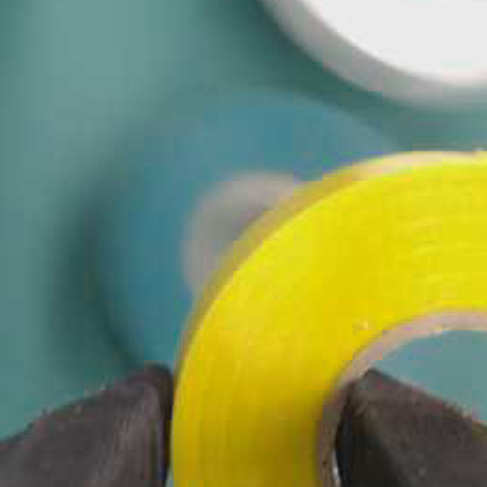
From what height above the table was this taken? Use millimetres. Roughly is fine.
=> 253 mm.
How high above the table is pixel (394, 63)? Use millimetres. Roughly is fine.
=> 17 mm.
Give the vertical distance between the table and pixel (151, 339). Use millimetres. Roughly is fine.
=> 17 mm.
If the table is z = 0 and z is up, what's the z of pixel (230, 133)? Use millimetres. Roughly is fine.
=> 17 mm.
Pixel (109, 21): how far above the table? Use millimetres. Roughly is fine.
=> 0 mm.
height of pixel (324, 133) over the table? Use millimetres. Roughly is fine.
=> 17 mm.
